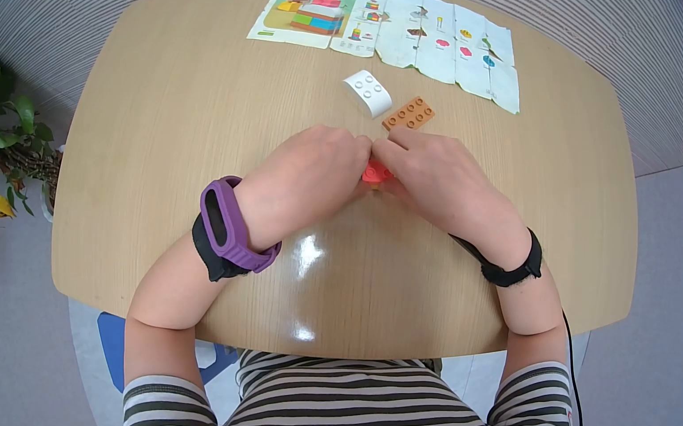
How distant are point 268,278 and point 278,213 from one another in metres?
0.144

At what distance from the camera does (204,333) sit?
0.275m

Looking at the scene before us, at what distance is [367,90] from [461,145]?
147 mm

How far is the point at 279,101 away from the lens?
0.308 m

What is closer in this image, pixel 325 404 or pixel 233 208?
pixel 233 208

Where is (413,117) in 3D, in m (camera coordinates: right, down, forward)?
(0.086, -0.114, 0.306)

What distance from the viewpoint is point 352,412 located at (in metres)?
0.195

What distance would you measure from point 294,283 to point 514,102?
0.402 m

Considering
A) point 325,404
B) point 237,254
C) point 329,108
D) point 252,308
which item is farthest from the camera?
point 329,108

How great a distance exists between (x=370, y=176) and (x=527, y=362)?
274 mm

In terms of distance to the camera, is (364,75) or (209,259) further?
(364,75)

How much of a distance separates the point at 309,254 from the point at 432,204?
153mm

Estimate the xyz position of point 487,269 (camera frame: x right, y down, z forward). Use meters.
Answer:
(0.134, 0.050, 0.220)

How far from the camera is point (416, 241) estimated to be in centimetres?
30.2

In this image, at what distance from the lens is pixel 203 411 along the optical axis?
0.162 m

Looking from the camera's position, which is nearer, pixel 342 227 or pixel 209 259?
pixel 209 259

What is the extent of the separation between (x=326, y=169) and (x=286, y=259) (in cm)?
14.2

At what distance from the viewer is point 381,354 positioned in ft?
0.943

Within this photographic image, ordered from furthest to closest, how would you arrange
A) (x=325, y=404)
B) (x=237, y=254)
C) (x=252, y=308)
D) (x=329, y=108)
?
1. (x=329, y=108)
2. (x=252, y=308)
3. (x=325, y=404)
4. (x=237, y=254)

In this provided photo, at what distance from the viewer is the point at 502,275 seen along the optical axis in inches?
8.15

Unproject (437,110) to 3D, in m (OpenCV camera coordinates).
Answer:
(0.125, -0.133, 0.321)

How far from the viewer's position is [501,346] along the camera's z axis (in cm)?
29.9

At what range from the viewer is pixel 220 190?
6.44 inches
